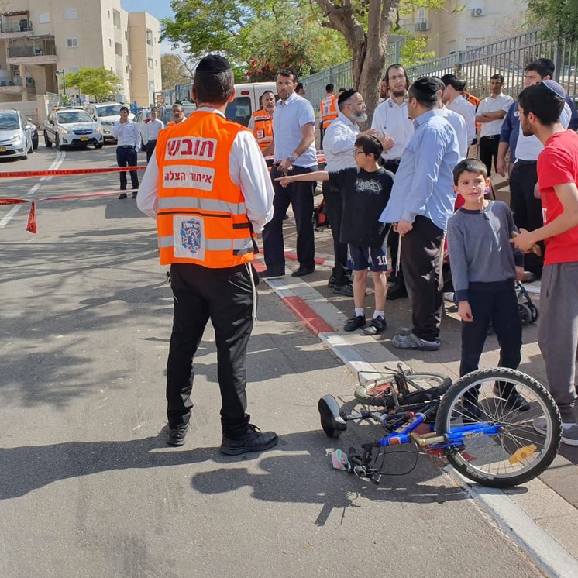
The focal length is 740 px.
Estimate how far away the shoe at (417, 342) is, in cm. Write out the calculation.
Edges: (390, 340), (440, 343)
Real size across the line of sight ≈ 37.6 cm
Apparent size = √((440 - 390)² + (343 - 340)²) = 50 px
Distance = focal length × real size / apparent size = 740 × 37.6 / 50 = 556.5 cm
